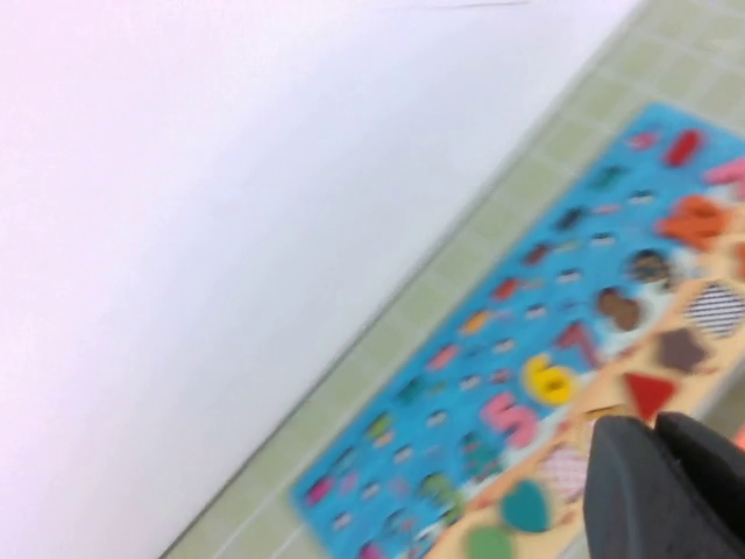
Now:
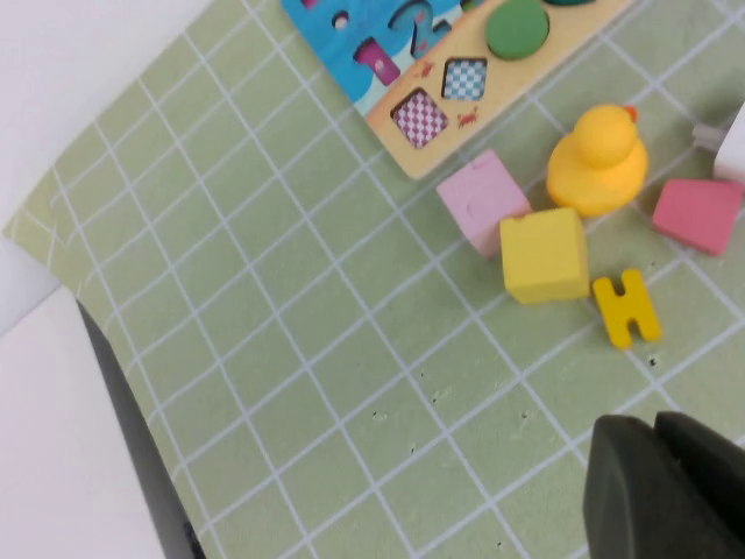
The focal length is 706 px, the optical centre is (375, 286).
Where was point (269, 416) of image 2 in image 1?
out of view
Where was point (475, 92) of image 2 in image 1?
out of view
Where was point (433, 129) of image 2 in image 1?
out of view
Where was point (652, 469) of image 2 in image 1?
on the gripper
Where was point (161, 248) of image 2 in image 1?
out of view
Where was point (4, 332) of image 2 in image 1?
out of view
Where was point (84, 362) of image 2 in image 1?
out of view
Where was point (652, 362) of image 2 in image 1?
out of view
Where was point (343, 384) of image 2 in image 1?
out of view
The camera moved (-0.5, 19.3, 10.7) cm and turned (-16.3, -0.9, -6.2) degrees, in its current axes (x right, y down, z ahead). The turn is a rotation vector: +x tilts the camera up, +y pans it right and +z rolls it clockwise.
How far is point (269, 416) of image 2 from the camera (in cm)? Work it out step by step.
Same point in image 1: out of view, so can't triangulate
Depth ≈ 41.8 cm
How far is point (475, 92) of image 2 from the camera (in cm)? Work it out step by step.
Same point in image 1: out of view, so can't triangulate
Depth ≈ 41.4 cm
